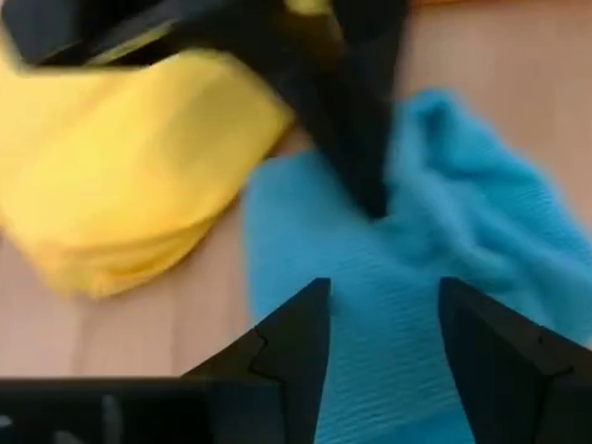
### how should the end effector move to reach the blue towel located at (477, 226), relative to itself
1 in to the right / 0 in up / 1 in forward

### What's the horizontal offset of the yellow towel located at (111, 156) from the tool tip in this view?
5 in to the left

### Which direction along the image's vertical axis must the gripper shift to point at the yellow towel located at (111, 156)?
up

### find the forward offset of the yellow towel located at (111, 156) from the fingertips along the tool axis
3 in

